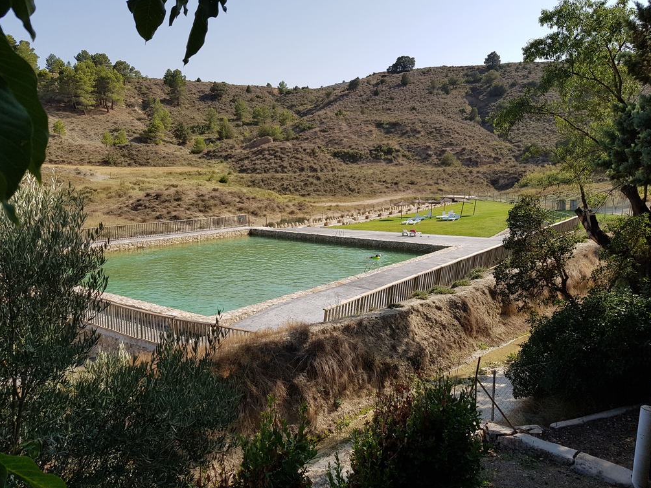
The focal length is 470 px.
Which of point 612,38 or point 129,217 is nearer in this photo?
point 612,38

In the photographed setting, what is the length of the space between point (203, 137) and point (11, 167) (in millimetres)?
80099

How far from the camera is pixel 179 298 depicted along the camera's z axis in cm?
1783

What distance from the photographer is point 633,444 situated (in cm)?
751

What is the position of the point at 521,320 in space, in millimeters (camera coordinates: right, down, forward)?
(7067, 2772, 17020)

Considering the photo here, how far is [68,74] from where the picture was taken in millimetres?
70683

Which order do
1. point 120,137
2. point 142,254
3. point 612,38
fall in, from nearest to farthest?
point 612,38, point 142,254, point 120,137

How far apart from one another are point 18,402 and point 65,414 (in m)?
0.46

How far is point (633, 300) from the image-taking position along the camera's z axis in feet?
29.6

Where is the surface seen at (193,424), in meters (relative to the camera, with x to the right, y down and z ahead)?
(-1.52, 2.09, 5.45)

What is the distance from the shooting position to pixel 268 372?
11.0 meters

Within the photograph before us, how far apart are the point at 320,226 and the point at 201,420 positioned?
92.8ft

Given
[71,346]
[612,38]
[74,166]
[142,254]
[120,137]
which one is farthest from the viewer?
[120,137]

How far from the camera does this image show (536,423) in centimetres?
913

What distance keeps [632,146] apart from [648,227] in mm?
3518

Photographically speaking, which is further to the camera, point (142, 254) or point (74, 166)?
point (74, 166)

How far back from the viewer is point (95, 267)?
547 centimetres

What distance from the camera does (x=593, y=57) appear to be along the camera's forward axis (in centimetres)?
1385

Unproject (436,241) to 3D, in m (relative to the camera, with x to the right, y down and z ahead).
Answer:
(6.06, -0.12, 25.64)

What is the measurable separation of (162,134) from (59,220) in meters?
70.9

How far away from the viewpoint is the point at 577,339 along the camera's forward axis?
939 cm

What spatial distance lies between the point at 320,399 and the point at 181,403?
6505 mm

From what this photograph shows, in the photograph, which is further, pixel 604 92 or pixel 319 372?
pixel 604 92
